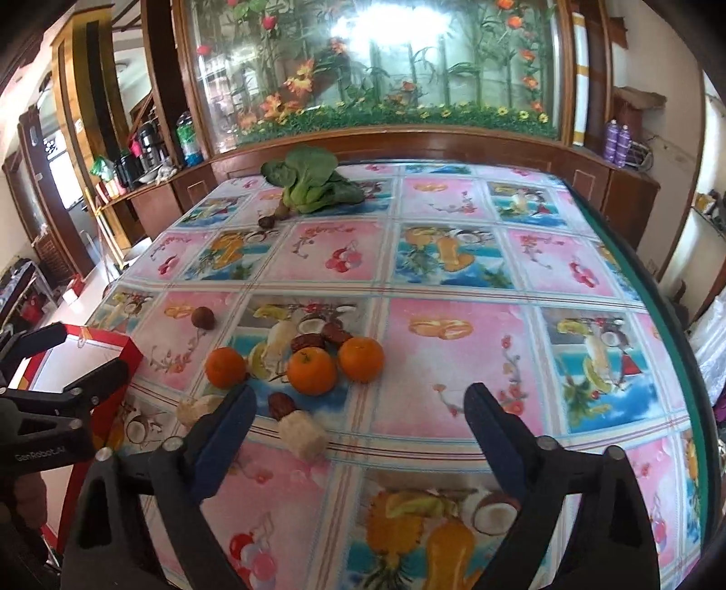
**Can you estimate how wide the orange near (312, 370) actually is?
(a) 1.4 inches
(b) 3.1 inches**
a

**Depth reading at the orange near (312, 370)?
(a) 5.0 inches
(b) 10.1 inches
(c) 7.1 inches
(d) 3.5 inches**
c

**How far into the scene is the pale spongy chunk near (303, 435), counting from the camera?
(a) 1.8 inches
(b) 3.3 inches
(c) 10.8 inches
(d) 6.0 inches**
d

